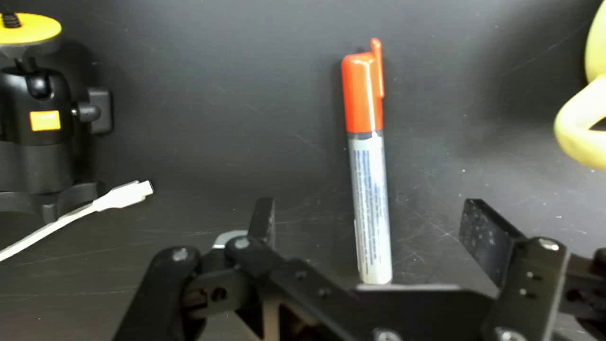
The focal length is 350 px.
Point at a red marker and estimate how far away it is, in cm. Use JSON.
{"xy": [368, 180], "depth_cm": 17.6}
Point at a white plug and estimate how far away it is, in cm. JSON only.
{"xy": [123, 195], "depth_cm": 19.9}
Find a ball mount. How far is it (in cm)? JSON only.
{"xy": [48, 163], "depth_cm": 16.8}
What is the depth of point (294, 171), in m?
0.195
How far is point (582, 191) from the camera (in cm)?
18.7
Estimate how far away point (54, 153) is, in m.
0.169
